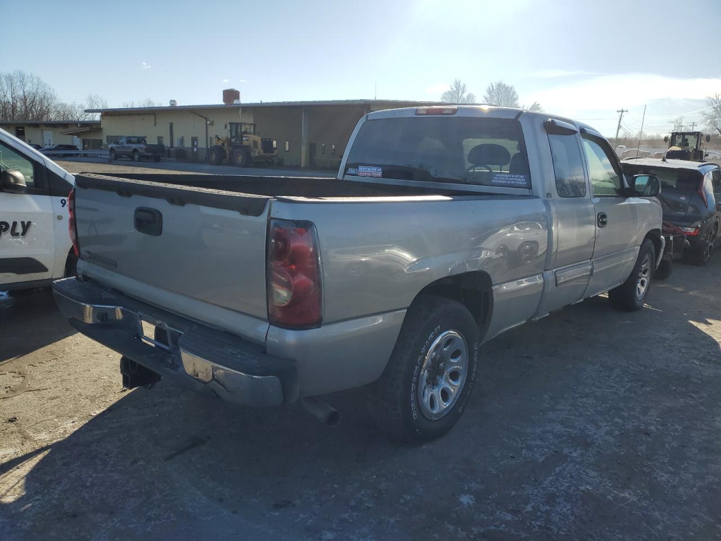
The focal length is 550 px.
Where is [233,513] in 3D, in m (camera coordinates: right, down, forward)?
(-0.62, 1.18, 2.67)

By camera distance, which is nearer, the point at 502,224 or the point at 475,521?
the point at 475,521

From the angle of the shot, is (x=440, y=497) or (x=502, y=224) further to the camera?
(x=502, y=224)

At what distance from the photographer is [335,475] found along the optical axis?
3.03 metres

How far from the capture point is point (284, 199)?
94.5 inches

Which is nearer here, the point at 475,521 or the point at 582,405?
the point at 475,521

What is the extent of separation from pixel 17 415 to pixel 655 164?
9.89m

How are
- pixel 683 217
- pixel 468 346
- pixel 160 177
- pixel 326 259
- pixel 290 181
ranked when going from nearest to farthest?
pixel 326 259, pixel 468 346, pixel 160 177, pixel 290 181, pixel 683 217

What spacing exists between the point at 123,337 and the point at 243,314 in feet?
3.11

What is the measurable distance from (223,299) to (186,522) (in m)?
1.06

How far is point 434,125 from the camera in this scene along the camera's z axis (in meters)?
4.46

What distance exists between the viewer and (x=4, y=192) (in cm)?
480

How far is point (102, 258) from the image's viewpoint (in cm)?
346

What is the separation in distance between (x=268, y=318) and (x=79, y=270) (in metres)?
1.93

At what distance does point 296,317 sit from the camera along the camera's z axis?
244cm

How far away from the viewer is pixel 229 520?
2615 millimetres

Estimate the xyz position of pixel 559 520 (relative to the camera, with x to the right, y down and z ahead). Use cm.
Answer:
(98, 124, 271)

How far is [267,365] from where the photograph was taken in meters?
2.40

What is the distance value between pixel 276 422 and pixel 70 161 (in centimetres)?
4250

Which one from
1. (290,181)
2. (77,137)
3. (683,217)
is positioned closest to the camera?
(290,181)

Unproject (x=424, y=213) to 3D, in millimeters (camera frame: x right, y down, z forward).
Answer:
(342, -303, 2928)

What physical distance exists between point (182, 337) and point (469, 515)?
1.67m

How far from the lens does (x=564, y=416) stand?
384 centimetres
